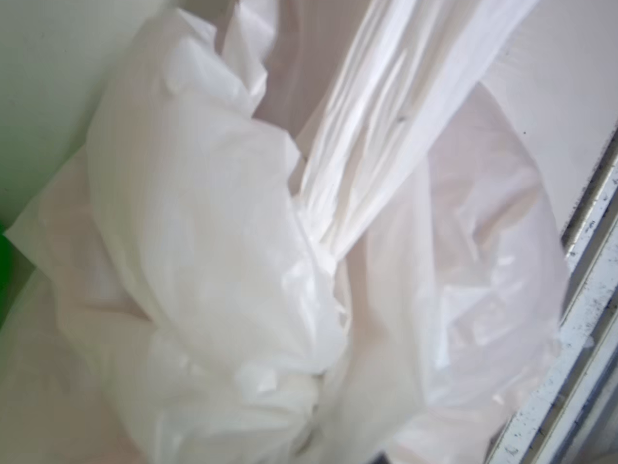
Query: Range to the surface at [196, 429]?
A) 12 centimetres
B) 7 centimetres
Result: B
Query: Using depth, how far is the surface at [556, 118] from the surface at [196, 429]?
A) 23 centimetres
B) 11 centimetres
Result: A
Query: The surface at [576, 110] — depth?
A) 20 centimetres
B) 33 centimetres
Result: A
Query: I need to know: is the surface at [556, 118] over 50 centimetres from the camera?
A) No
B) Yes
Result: A
